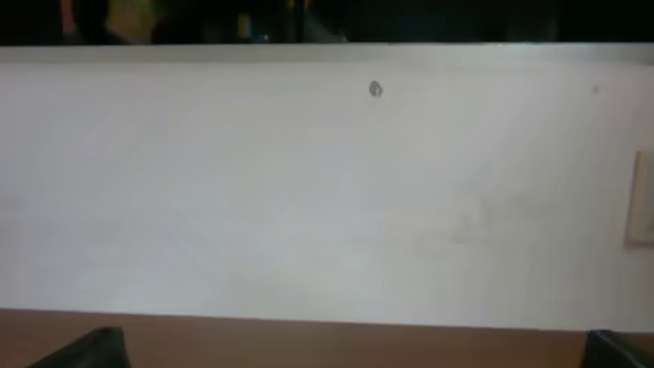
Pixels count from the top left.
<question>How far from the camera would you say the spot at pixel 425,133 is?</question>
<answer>61.3 centimeters from the camera.</answer>
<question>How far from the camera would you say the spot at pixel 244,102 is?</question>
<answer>63.2 centimeters from the camera.</answer>
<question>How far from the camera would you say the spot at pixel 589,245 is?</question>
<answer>62.1 centimeters from the camera.</answer>
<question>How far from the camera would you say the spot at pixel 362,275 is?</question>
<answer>66.9 centimeters from the camera.</answer>
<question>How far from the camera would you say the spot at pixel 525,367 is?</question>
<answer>57.2 centimeters from the camera.</answer>
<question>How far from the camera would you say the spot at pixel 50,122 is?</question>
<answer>67.1 centimeters from the camera.</answer>
